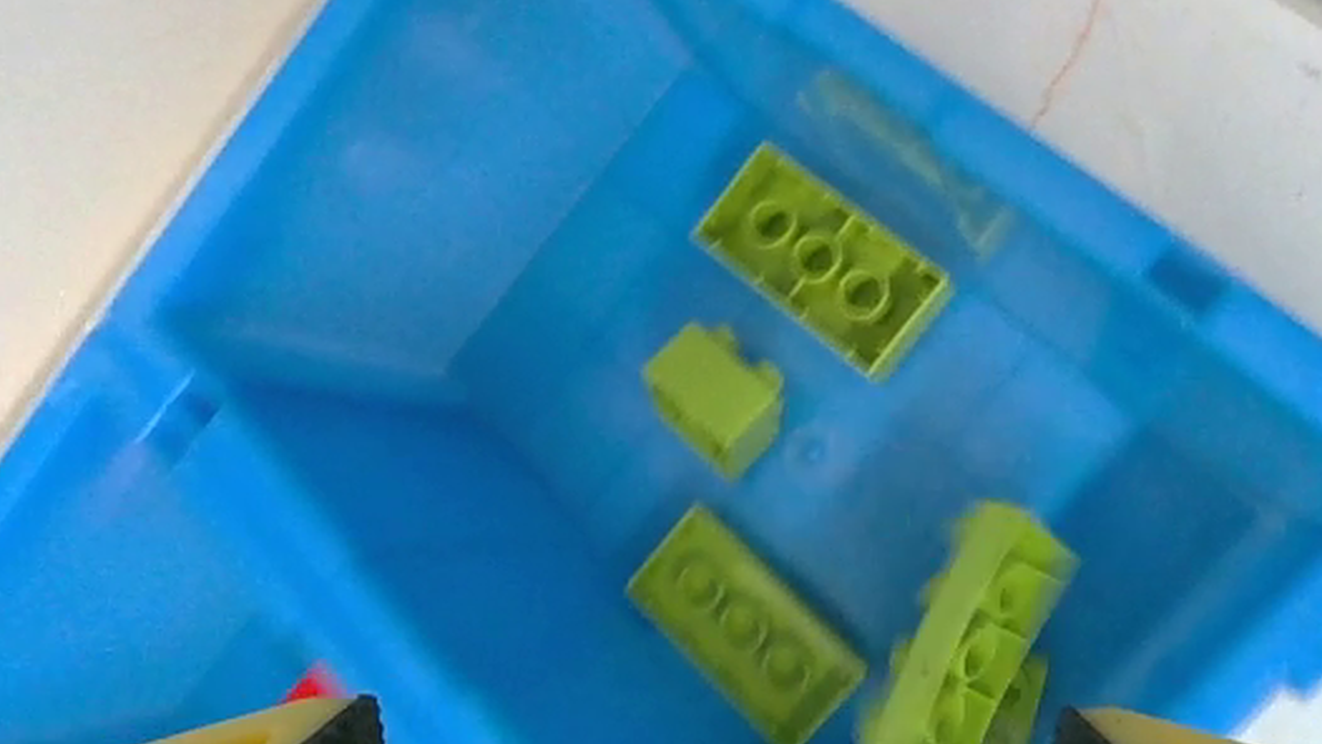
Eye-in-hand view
the small green lego at pixel (x=717, y=599) major axis length: 2.5 inches
gripper opening for the small green lego at pixel (x=717, y=599): 1.2 inches
